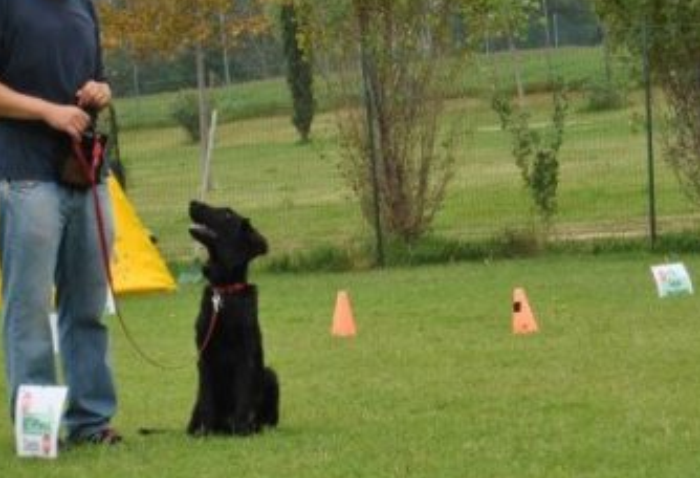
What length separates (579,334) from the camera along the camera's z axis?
1145 cm

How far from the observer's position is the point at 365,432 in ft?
24.9

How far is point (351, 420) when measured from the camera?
8.08m

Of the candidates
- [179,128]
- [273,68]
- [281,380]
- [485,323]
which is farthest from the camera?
[273,68]

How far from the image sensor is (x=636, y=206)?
23102 millimetres

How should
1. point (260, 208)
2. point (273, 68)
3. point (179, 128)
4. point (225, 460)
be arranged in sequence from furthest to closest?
1. point (273, 68)
2. point (179, 128)
3. point (260, 208)
4. point (225, 460)

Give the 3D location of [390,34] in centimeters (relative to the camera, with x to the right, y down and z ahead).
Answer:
(42, -211, 2017)

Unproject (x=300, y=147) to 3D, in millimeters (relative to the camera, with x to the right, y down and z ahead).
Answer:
(-652, -1207, 25803)

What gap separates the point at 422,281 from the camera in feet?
56.7

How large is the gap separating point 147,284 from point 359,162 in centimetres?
342

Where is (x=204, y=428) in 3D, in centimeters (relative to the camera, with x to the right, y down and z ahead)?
(-58, 76, 775)

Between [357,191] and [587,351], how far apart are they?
10180 mm

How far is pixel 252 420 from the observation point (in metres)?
7.73

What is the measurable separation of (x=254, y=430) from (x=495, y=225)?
43.2 ft

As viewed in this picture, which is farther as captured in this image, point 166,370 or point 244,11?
point 244,11

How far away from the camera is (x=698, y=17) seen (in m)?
18.8

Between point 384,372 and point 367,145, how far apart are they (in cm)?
1032

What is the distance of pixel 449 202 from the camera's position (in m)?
21.5

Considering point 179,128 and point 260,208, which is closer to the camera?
point 260,208

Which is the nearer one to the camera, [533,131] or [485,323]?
[485,323]

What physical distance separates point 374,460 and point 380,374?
10.6ft

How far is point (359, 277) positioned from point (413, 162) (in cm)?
214

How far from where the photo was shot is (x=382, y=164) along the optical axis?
20.3 meters
